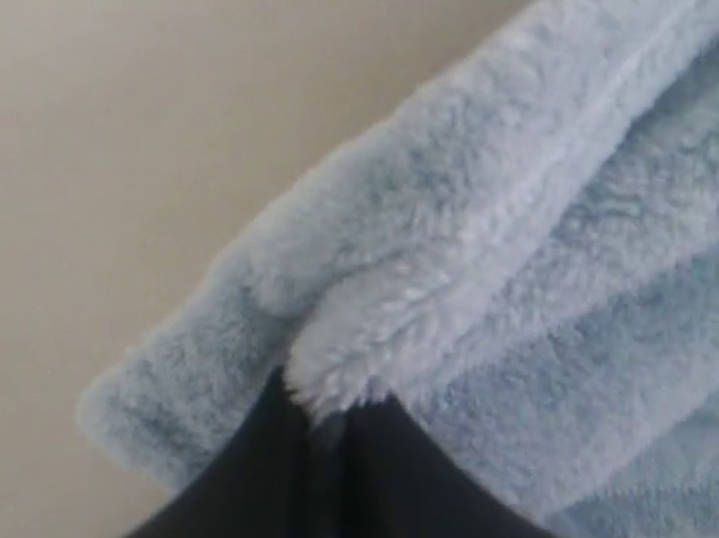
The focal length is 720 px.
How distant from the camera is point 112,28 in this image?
16.7 centimetres

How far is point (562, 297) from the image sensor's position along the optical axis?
15.1cm

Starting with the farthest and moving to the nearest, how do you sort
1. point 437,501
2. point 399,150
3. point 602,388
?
1. point 602,388
2. point 399,150
3. point 437,501

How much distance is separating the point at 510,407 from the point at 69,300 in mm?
111

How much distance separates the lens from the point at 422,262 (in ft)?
0.401

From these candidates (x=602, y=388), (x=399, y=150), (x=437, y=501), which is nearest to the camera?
(x=437, y=501)

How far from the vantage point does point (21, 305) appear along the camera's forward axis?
181 millimetres

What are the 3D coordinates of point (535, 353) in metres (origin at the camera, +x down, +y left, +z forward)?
(0.018, -0.037, 0.155)

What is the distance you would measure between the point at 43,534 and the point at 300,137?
5.06 inches

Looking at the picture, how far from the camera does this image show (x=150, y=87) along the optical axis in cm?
17.0

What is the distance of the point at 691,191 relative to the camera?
15.0 cm

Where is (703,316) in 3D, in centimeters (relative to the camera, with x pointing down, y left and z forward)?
(1.0, -7.3, 16.0)

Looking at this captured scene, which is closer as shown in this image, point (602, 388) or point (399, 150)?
point (399, 150)

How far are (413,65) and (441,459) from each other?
0.110m

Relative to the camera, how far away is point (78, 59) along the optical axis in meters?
0.169

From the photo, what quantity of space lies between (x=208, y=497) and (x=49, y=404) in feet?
0.427

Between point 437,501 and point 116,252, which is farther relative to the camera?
point 116,252

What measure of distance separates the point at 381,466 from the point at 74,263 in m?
0.123

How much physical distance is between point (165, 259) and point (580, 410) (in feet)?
0.339

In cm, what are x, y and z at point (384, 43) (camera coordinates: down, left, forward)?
(-5.3, -0.6, 16.9)

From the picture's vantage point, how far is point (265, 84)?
0.560 ft

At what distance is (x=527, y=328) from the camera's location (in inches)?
5.95
